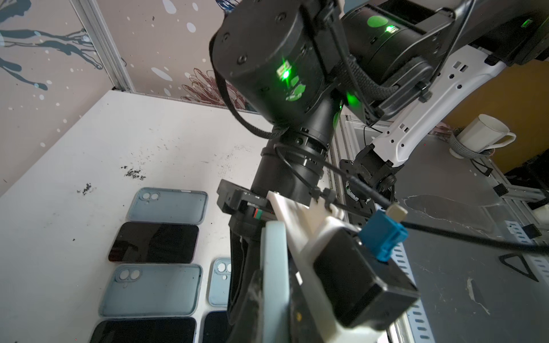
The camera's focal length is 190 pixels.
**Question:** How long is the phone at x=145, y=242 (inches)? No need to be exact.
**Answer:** 6in

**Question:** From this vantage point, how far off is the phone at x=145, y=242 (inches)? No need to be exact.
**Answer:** 15in

